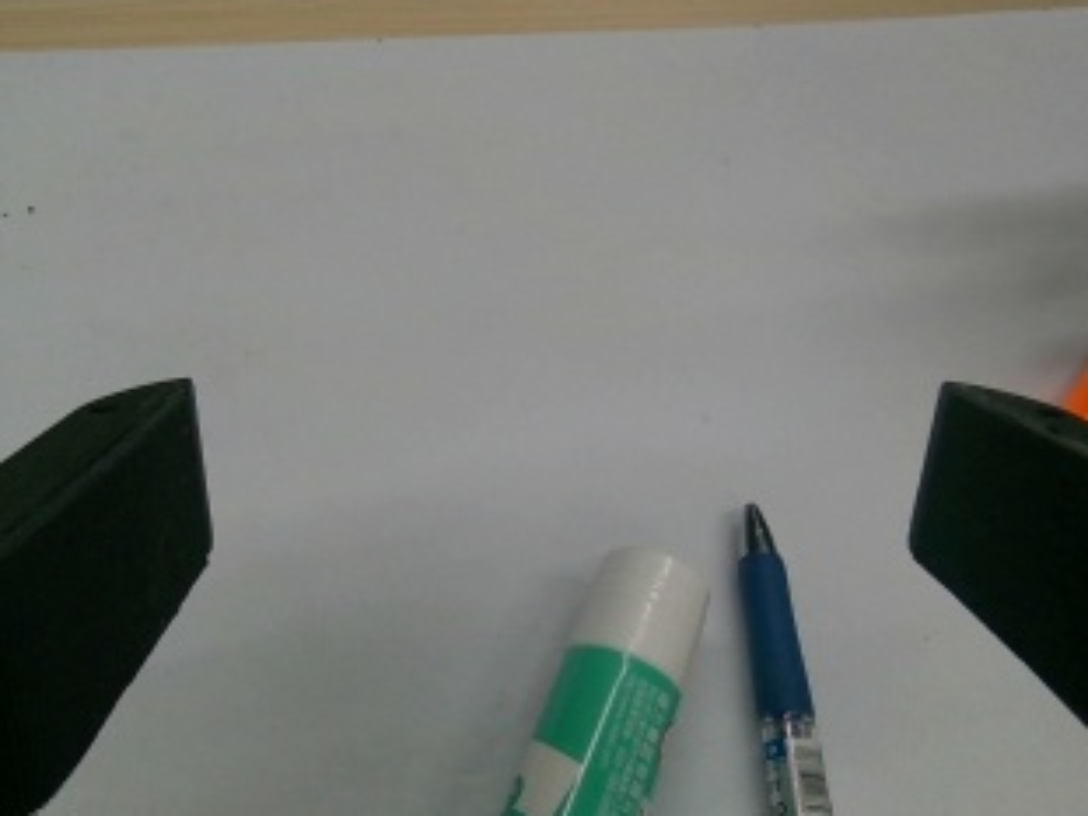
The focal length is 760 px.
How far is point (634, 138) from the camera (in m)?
0.31
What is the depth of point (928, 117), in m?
0.36
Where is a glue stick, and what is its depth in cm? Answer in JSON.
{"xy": [589, 765], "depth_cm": 13.9}
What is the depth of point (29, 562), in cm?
6.3
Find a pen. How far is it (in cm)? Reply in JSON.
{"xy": [802, 775], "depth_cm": 15.5}
